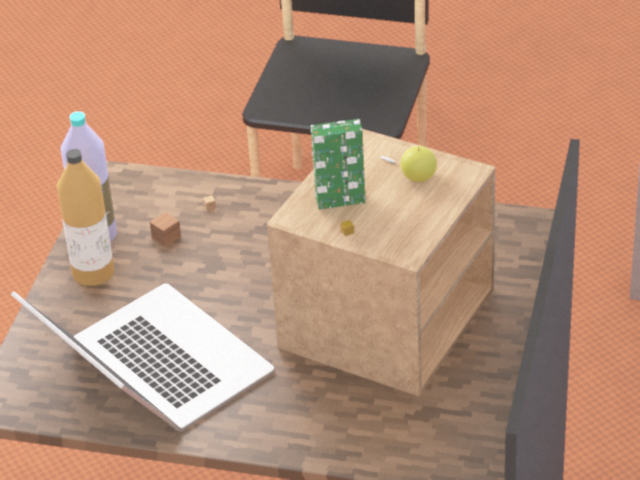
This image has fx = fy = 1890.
Determine whether the laptop at (168, 356) or the spot at (65, 48) is closer to the camera.
Answer: the laptop at (168, 356)
Checking: how far is the cube at (165, 229) from my camera right now (meters)? No need to be exact.
Answer: approx. 4.0m
Estimate, in the real 3D scene, the distance from the spot at (65, 48) to the bottle at (85, 222). Use meters. No need to be exact.
Answer: approx. 2.5m
In this image, is the box at (338, 164) over 2m away from the camera?
Answer: yep
How far is the spot at (553, 181) from me, looking through this camera (meters)? No need to be exact.
Answer: approx. 5.5m
I need to know if the spot at (151, 379) is closer than 3m to the camera.
Answer: nope
